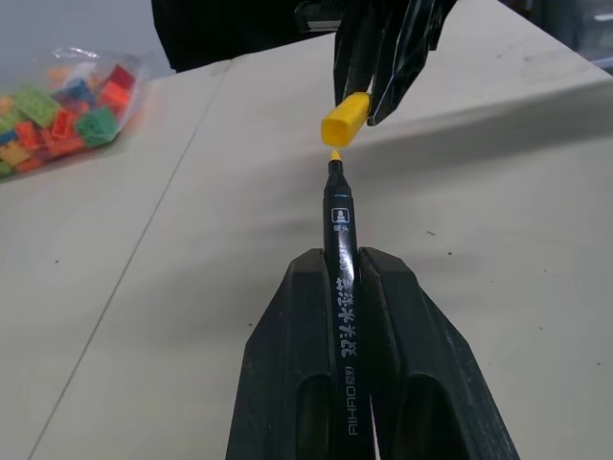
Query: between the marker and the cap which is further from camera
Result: the cap
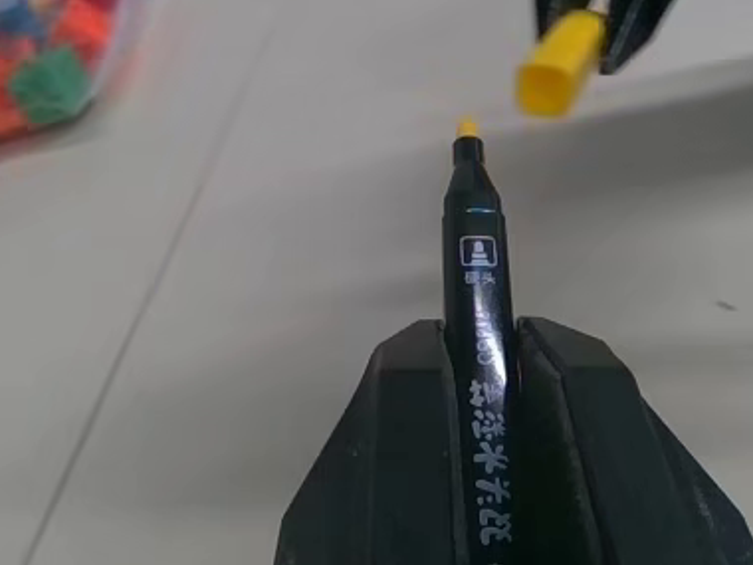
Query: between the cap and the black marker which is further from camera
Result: the cap
